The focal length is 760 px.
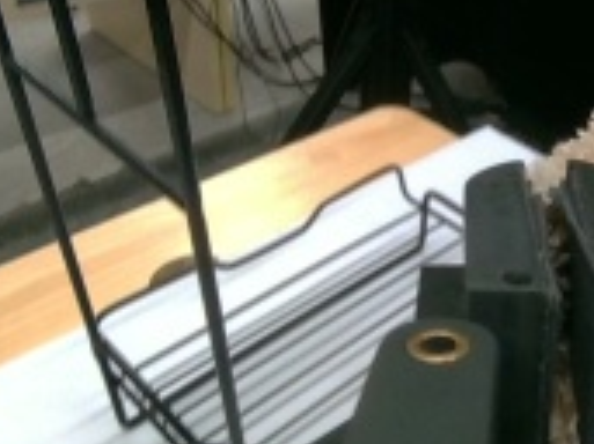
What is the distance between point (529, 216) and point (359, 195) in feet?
1.388

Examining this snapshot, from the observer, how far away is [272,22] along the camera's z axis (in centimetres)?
187.1

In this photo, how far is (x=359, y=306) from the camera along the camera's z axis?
431 millimetres

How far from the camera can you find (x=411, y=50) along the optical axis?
1511 mm

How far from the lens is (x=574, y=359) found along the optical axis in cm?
8.7

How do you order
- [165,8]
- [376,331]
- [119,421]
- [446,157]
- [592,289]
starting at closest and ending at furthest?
1. [592,289]
2. [165,8]
3. [119,421]
4. [376,331]
5. [446,157]

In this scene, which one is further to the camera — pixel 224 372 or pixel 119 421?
pixel 119 421

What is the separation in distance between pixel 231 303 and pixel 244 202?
11.9 centimetres

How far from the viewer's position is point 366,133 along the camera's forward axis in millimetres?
610

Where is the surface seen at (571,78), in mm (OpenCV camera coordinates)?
(536, -284, 1402)

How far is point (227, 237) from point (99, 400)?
0.150m

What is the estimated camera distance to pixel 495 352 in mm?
69

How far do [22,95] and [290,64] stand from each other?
1762 mm

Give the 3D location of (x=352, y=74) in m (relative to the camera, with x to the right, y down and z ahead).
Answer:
(0.115, -0.299, 1.528)

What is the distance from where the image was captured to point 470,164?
1.761ft

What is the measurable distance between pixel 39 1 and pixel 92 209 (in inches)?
15.13

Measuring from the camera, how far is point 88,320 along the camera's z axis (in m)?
0.331

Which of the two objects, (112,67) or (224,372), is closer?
(224,372)

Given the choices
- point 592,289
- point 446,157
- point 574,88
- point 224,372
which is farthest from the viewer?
point 574,88

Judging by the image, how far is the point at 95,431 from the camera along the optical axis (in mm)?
377

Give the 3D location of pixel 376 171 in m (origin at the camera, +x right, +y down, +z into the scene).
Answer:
(0.056, -0.035, 0.525)
